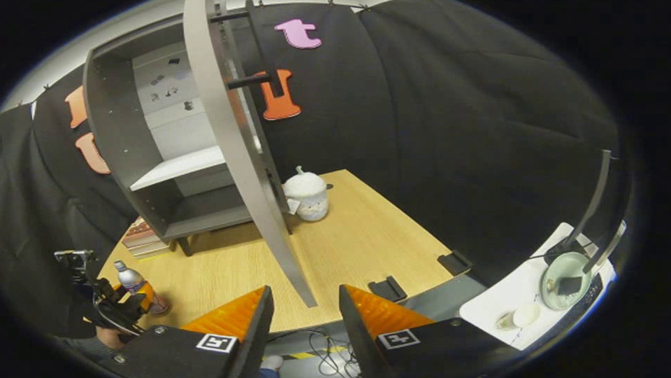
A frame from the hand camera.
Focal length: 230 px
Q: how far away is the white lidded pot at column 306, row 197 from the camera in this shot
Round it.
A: Looks like 31 inches.
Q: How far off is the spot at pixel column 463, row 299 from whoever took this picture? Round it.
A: I'd estimate 42 inches.
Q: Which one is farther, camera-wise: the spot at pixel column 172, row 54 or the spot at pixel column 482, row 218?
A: The spot at pixel column 482, row 218 is the farther one.
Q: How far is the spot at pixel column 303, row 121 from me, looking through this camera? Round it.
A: Maybe 43 inches.
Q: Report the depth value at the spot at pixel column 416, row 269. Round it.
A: 22 inches, roughly.
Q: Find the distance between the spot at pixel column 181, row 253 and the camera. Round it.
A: Depth: 24 inches.
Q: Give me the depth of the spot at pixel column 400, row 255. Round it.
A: Around 24 inches.
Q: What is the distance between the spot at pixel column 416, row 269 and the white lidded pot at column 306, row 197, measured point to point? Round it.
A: About 18 inches, straight-line.
